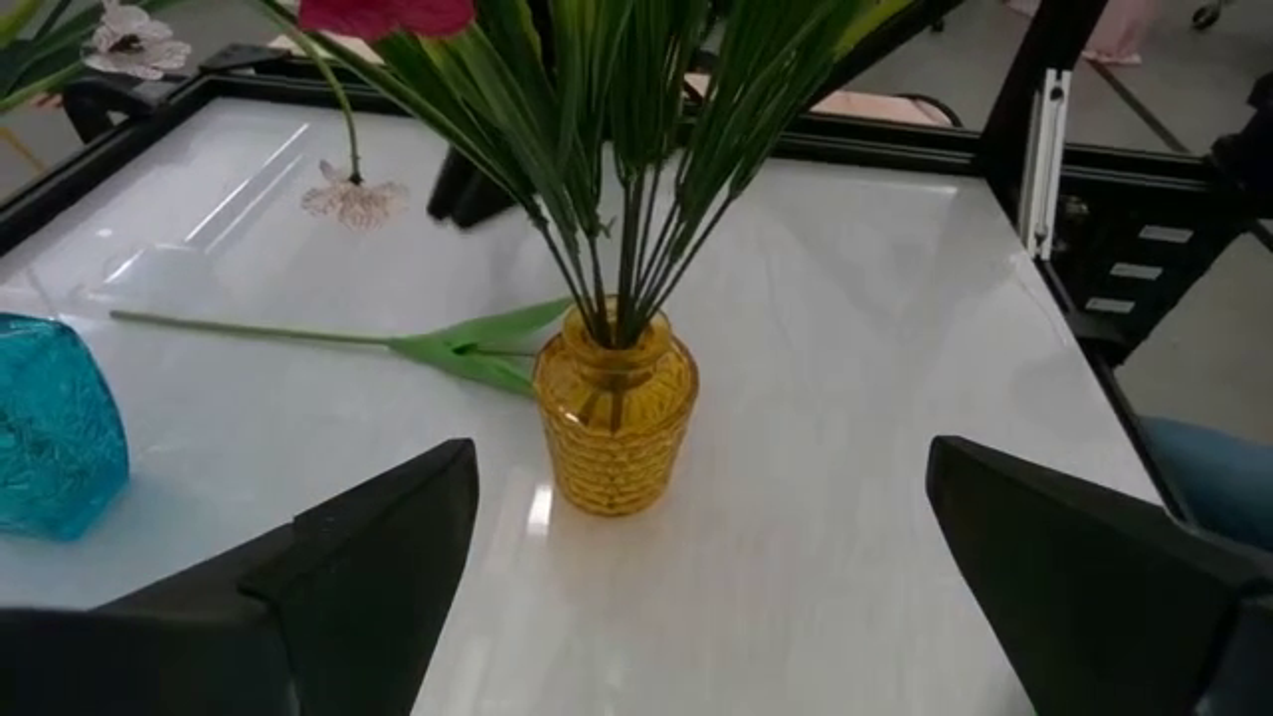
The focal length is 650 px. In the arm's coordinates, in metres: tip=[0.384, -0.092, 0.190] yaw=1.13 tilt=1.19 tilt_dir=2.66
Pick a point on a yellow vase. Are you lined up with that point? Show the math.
Yellow vase: pixel (611, 416)
Going straight down, the gripper lands: below the image
Error right in the image ≈ -0.012 m
Error up in the image ≈ 0.122 m
Image right, in the arm's axes = (cos(yaw), sin(yaw)) = (cos(1.13), sin(1.13)) = (0.427, 0.904)
Image up, in the arm's axes = (-sin(yaw), cos(yaw)) = (-0.904, 0.427)
Move = error right × image right + error up × image up = -0.012 × (0.427, 0.904) + 0.122 × (-0.904, 0.427) = (-0.115, 0.041) m
New position = tip + move = (0.384, -0.092) + (-0.115, 0.041) = (0.269, -0.051) m
Distance to move = √((-0.115)² + 0.041²) = 0.122 m
Lined up (within 0.02 m)? 0.122 ≥ 0.02, so no
